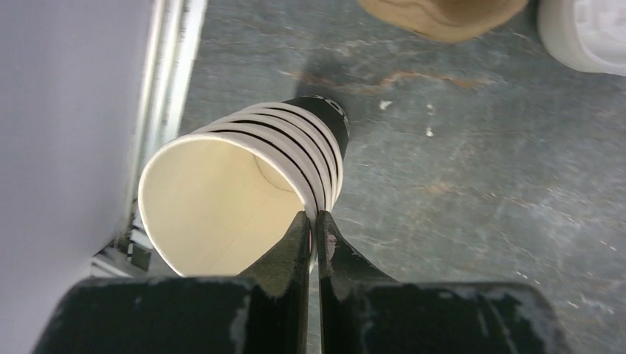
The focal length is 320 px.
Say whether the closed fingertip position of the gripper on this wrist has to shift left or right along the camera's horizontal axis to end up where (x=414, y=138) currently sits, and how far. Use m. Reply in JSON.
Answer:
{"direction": "right", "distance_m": 0.090}

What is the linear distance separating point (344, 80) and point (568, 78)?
0.579 feet

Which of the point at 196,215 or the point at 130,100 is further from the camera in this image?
the point at 130,100

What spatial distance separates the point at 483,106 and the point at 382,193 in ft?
0.39

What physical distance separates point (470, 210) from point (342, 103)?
0.531ft

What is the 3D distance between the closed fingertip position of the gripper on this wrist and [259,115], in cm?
6.0

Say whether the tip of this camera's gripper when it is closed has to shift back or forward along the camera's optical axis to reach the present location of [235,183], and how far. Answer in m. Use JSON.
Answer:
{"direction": "forward", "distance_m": 0.059}

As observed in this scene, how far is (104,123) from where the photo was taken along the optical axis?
361 millimetres

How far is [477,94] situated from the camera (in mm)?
265

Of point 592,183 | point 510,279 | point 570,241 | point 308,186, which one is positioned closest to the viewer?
point 308,186

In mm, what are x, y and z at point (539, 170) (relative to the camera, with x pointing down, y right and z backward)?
(-7, 195, -279)

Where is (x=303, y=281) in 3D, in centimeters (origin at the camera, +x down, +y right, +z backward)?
(2.4, -0.3, -7.3)

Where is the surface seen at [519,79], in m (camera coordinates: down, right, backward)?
(-0.079, 0.161, -0.254)

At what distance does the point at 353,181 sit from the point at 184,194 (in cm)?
18.5

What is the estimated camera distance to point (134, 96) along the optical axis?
38.6 cm

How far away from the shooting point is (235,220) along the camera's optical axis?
0.20 m

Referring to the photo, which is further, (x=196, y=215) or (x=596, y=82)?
(x=596, y=82)

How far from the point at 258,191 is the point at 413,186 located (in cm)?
16.2

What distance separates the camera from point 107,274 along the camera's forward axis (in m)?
0.48

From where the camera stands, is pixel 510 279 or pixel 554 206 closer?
pixel 554 206

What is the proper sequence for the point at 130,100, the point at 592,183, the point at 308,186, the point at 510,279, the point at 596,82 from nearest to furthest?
the point at 308,186 → the point at 596,82 → the point at 592,183 → the point at 510,279 → the point at 130,100

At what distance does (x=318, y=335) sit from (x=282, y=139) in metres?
0.36

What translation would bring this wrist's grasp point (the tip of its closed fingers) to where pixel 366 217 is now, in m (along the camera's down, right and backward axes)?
(0.023, 0.053, -0.189)

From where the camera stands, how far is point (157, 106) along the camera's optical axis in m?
0.38

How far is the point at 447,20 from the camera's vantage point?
0.594 feet

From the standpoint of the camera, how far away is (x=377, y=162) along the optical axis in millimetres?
310

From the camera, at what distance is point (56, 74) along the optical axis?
278mm
